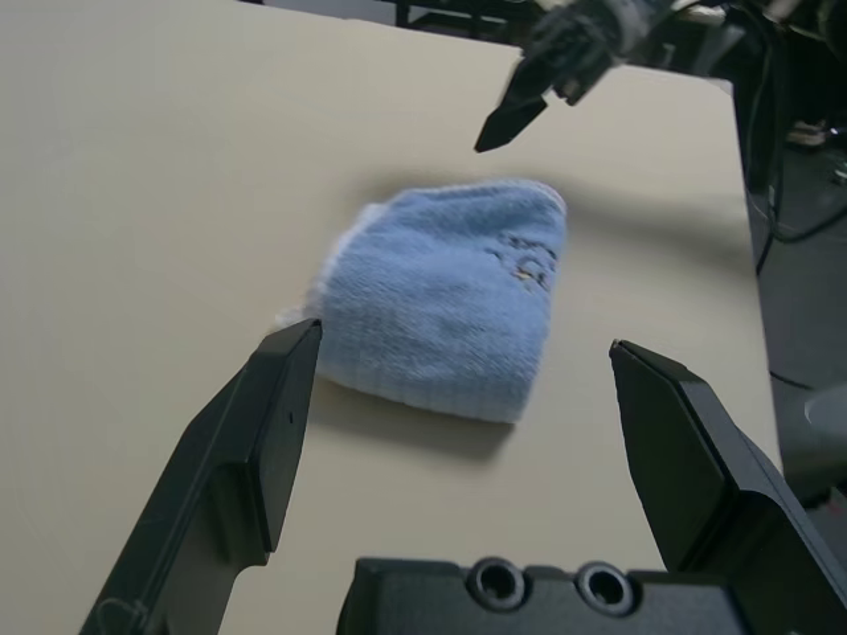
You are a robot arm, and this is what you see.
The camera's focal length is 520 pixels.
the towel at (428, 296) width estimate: 5 inches
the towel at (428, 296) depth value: 11 inches
